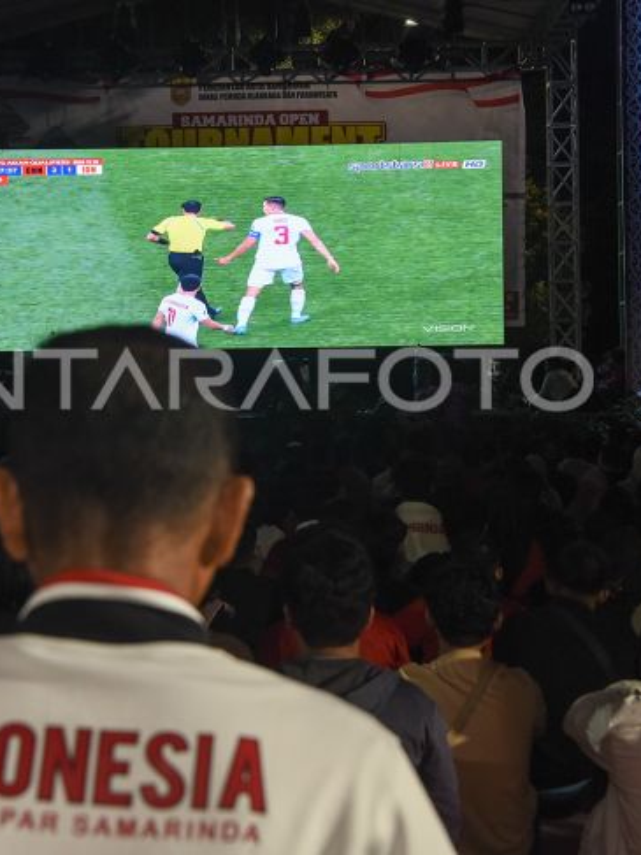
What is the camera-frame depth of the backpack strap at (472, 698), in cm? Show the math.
Edges: (495, 663), (453, 733)
Physical size across the view ≈ 18.6 cm
Size in pixels = sqrt((495 - 453)^2 + (733 - 663)^2) = 82 px
Focal length ≈ 1550 px
Distance = focal length * physical size / size in pixels = 1550 * 18.6 / 82 = 351.6 cm
